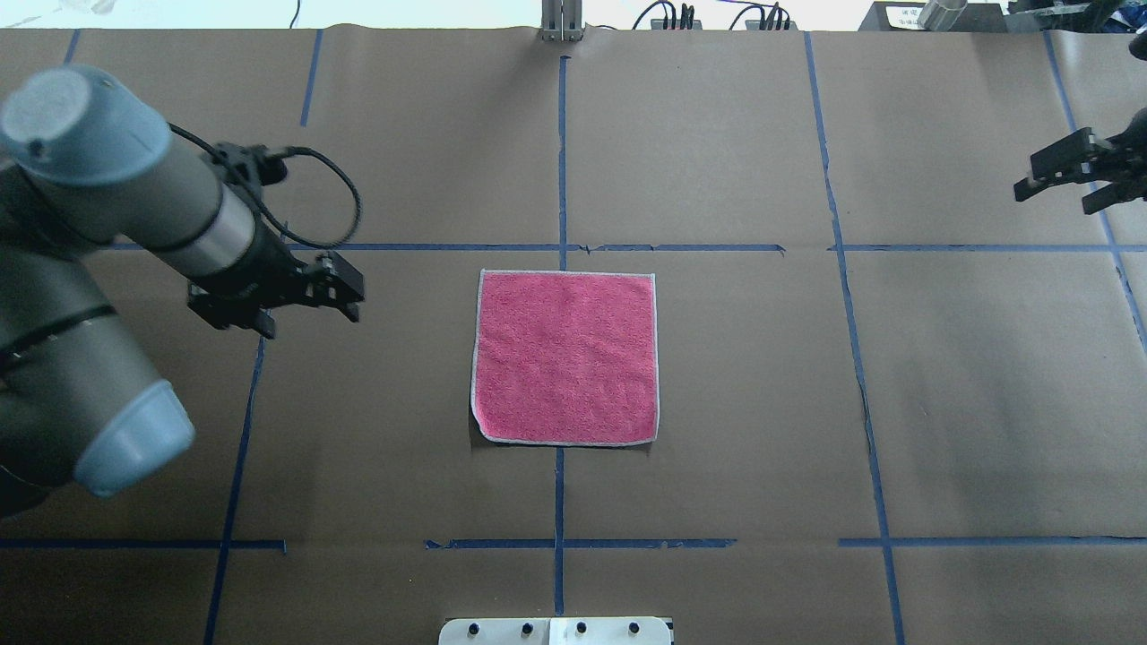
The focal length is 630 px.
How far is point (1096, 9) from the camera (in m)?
1.125
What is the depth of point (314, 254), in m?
0.891
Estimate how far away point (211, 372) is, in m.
0.827
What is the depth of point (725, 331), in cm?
85.3
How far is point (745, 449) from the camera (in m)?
0.797
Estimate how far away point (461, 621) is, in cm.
71.6
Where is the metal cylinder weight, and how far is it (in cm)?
(936, 15), 107.8 cm
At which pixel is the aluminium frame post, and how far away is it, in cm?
(561, 19), 98.9 cm
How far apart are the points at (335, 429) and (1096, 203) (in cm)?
92.7
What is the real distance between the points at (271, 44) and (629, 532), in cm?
94.4
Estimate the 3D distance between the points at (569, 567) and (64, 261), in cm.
57.7
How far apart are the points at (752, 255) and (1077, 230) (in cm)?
48.1
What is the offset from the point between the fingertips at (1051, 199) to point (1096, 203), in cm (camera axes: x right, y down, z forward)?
4.6, 0.6, -0.5
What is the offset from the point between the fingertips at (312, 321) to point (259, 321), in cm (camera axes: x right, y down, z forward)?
-4.4, 0.0, -2.4
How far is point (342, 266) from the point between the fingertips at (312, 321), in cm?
10.7
